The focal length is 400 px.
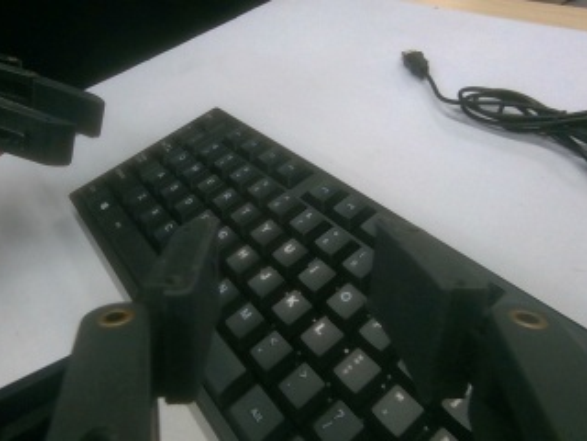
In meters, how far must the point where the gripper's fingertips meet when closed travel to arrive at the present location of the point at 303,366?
0.065

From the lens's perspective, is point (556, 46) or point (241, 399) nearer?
point (241, 399)

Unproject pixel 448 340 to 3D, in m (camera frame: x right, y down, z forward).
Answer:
(0.028, 0.022, 0.075)

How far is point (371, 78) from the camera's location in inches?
13.38

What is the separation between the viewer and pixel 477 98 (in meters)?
0.286

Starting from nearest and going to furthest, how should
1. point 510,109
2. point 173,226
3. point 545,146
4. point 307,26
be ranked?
point 173,226 → point 545,146 → point 510,109 → point 307,26

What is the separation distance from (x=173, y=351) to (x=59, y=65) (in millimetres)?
491

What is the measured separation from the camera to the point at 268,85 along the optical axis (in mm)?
355

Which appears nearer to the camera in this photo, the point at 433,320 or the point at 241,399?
the point at 433,320

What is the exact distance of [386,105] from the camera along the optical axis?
0.310 m

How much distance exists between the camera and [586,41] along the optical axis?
0.335 metres

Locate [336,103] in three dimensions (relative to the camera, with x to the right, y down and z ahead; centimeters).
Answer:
(3.4, -9.2, 32.0)

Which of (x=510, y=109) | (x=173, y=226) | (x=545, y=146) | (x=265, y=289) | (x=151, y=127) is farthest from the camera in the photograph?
(x=151, y=127)

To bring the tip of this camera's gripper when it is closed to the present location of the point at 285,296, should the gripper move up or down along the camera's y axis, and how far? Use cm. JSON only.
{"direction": "down", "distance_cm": 2.5}

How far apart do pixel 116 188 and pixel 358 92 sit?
0.202 m

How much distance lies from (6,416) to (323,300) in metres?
0.135

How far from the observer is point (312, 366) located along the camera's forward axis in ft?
0.526

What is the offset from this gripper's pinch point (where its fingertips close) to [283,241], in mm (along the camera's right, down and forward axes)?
(-5, 2, 90)

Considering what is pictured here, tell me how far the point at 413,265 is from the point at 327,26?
15.78 inches

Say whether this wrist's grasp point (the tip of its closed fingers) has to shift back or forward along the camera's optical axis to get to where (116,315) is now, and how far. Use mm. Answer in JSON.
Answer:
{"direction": "back", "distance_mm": 46}

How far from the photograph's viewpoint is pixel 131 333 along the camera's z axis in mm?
62

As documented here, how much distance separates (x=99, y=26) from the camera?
44.5 cm

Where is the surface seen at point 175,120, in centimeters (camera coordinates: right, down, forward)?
(-10.2, -8.6, 33.5)

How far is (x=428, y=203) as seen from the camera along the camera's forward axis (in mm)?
236

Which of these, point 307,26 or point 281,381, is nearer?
point 281,381

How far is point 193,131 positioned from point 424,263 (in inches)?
9.34

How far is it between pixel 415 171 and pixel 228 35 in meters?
0.301
